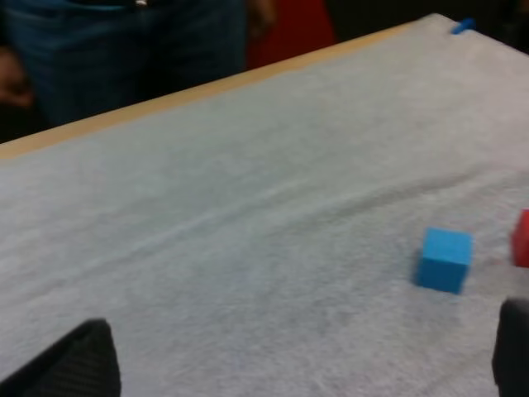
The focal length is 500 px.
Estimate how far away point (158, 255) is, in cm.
48.5
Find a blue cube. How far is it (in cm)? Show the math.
Position in the image: (445, 262)
Edge pixels: (439, 289), (451, 231)
Size in pixels = √((451 − 439)² + (289 − 231)²) = 59 px
Actual size ≈ 5.0 cm
Distance = focal length × actual size ÷ size in pixels = 500 × 5.0 ÷ 59 = 42.4 cm
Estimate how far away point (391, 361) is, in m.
0.38
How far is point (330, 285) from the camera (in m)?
0.43
